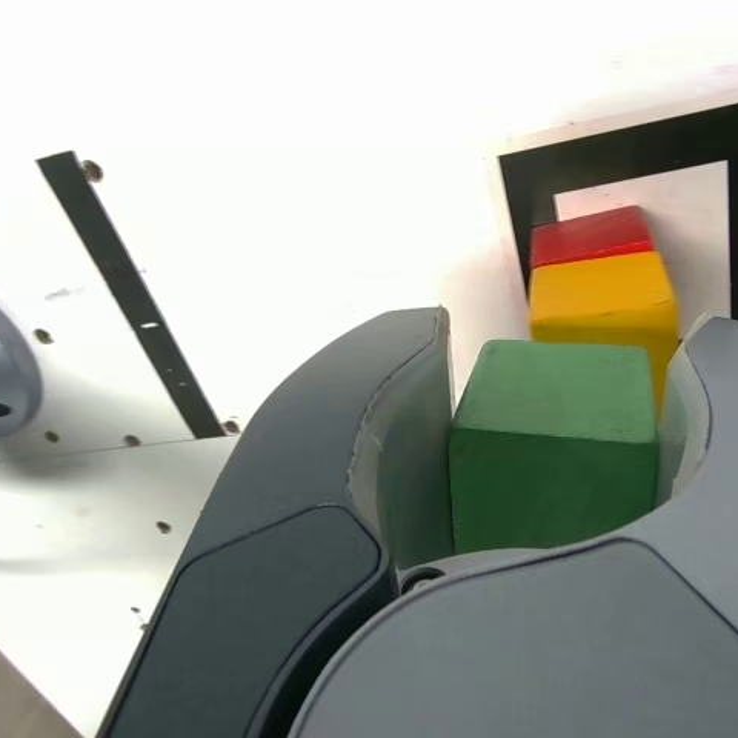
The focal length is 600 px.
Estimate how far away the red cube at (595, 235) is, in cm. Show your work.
Physical size ≈ 4.0 cm
Endpoints: (531, 245), (648, 227)
Apparent size = √((648 − 531)² + (245 − 227)²) = 118 px
Distance = focal length × physical size / apparent size = 600 × 4.0 / 118 = 20.3 cm
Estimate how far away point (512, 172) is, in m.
0.23
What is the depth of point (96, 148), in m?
0.24
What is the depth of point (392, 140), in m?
0.23
